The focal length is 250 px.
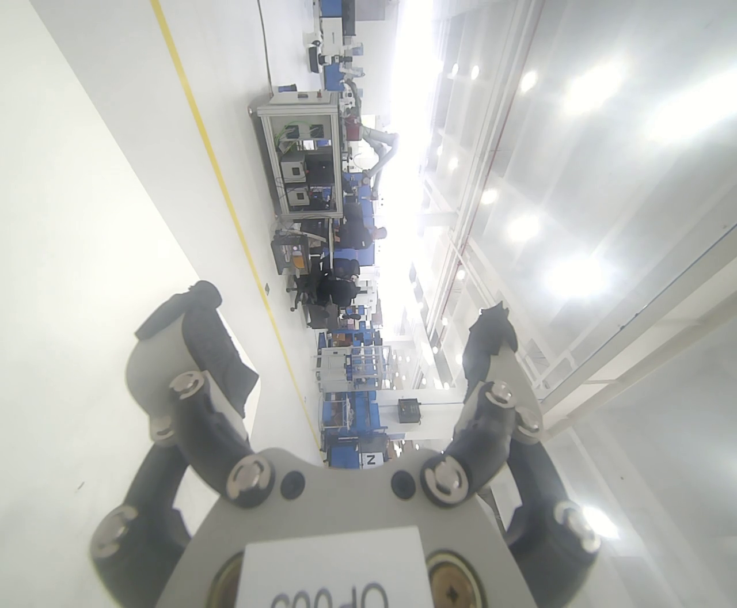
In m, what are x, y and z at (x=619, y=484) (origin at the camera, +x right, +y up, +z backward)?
(3.524, -2.418, -3.404)

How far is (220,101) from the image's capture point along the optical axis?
183.9cm

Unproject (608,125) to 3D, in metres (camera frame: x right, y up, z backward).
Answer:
(2.830, 1.965, -2.859)

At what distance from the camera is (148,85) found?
1.211 metres

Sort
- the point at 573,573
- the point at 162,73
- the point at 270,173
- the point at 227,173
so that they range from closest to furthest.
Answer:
the point at 573,573, the point at 162,73, the point at 227,173, the point at 270,173

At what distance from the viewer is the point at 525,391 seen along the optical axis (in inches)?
3.52

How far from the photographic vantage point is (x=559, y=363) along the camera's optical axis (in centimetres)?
366.7

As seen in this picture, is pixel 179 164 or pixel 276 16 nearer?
pixel 179 164

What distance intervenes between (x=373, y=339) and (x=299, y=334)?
224.9 centimetres

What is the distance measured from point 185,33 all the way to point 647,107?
386.5 cm

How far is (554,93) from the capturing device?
358.0 cm

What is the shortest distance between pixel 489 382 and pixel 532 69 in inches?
230.96

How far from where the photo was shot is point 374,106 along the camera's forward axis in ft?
19.263

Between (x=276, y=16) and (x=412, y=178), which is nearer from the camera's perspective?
(x=276, y=16)

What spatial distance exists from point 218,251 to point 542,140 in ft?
15.756

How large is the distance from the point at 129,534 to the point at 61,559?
1.254ft

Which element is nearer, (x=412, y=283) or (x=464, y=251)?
(x=464, y=251)

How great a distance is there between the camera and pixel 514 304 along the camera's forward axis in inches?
179.99

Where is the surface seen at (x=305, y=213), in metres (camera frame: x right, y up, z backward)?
(-0.599, 1.082, -3.138)

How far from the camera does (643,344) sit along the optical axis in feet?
7.716

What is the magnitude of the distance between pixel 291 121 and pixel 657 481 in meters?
5.803

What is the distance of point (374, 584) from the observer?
0.050m

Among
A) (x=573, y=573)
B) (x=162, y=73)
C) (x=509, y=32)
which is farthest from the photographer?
(x=509, y=32)
